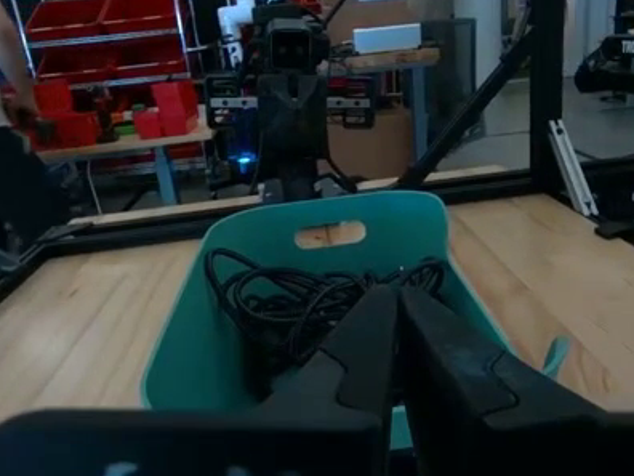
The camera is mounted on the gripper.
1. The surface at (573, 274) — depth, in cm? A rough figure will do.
52 centimeters or so.
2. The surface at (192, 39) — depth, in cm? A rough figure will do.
440 centimeters or so.
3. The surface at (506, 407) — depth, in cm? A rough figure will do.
6 centimeters or so.
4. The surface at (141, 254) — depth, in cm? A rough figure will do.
74 centimeters or so.
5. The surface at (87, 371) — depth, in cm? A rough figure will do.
47 centimeters or so.
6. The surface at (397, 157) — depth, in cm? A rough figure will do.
249 centimeters or so.
